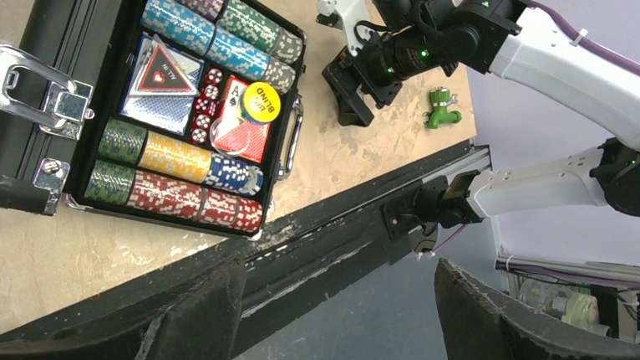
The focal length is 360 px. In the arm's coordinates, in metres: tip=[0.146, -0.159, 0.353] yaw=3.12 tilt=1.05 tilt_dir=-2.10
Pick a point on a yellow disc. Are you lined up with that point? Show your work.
Yellow disc: at (259, 100)
Going straight down, the gripper lands at: (153, 226)
Error right in the image ~ 0.109 m
Error up in the image ~ 0.157 m
Image right, in the arm's axes = (cos(yaw), sin(yaw)) = (cos(3.12), sin(3.12)) = (-1.000, 0.022)
Image up, in the arm's axes = (-sin(yaw), cos(yaw)) = (-0.022, -1.000)
Move = error right * image right + error up * image up = 0.109 * (-1.000, 0.022) + 0.157 * (-0.022, -1.000) = (-0.112, -0.155) m
New position = tip + move = (0.146, -0.159) + (-0.112, -0.155) = (0.034, -0.314) m
Distance to move = sqrt((-0.112)**2 + (-0.155)**2) = 0.191 m
Lined up (within 0.02 m)? 0.191 >= 0.02, so no
